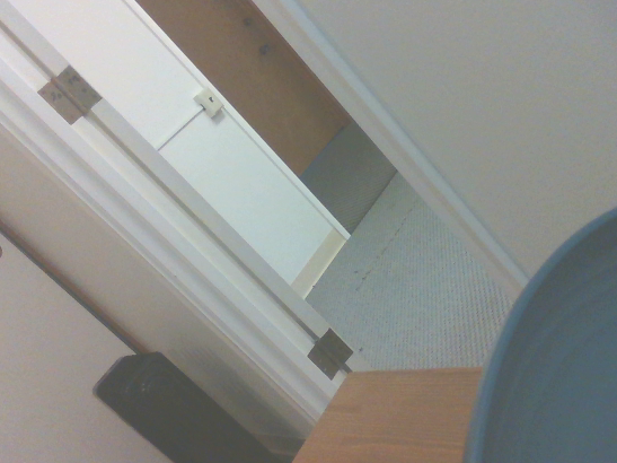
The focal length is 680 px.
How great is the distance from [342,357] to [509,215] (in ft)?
3.35

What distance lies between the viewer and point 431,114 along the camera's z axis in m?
0.79

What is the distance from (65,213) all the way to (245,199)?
4.445 feet

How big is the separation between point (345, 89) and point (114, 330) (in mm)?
1428

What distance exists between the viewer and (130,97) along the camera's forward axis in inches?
109.15

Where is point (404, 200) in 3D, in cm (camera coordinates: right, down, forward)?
(42.9, -13.9, 304.1)

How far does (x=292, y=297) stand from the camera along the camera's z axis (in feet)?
5.66

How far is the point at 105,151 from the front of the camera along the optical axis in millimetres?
1601

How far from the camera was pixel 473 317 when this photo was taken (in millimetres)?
1933

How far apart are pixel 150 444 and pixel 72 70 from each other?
1.04m

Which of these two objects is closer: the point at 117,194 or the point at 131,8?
the point at 117,194

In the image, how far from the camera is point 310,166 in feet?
14.29

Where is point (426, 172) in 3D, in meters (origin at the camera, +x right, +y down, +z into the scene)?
(0.147, -0.074, 0.842)

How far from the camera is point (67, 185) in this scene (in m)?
1.51

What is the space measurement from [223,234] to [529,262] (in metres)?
0.94

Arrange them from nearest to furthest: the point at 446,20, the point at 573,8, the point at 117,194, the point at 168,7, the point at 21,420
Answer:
1. the point at 573,8
2. the point at 446,20
3. the point at 117,194
4. the point at 21,420
5. the point at 168,7

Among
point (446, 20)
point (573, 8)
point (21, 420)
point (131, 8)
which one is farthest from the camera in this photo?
point (131, 8)

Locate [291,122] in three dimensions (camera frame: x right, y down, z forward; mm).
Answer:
(-107, -694, 4339)

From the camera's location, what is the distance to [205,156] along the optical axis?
2.91 m

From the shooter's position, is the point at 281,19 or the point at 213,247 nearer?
the point at 281,19

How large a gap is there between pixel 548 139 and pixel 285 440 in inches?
55.04

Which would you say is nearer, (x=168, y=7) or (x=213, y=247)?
(x=213, y=247)

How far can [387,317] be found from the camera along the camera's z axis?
2299mm
